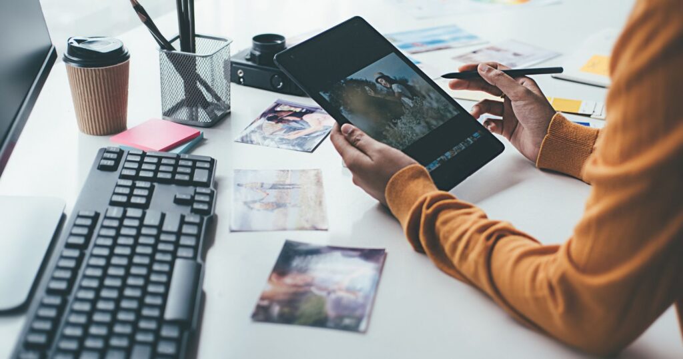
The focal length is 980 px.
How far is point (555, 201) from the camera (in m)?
1.028
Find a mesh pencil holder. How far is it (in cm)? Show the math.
Location: (196, 82)
Edge pixels: (187, 123), (205, 35)
Span in the image = √((205 - 187)² + (123 - 35)²) = 90 px
Real span ≈ 10.5 cm
Depth = focal length · real span / span in the image = 980 · 10.5 / 90 = 114.3 cm
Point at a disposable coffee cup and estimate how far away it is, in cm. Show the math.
Location: (98, 83)
Edge pixels: (92, 37), (105, 134)
Span in the image = √((105 - 92)² + (134 - 37)²) = 98 px
Real span ≈ 10.8 cm
Depth = focal length · real span / span in the image = 980 · 10.8 / 98 = 108.0 cm
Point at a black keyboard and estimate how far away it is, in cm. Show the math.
Location: (125, 261)
Edge pixels: (75, 356), (185, 155)
Span in the image = √((185 - 75)² + (356 - 155)²) = 229 px
Real span ≈ 20.1 cm
Depth = focal length · real span / span in the image = 980 · 20.1 / 229 = 86.0 cm
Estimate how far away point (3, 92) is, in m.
0.911
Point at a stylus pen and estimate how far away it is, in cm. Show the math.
Location: (509, 73)
Edge pixels: (441, 77), (563, 70)
Span in the image = √((563 - 441)² + (77 - 70)²) = 122 px
Real span ≈ 14.1 cm
Depth = focal length · real span / span in the image = 980 · 14.1 / 122 = 113.3 cm
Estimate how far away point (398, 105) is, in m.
1.048
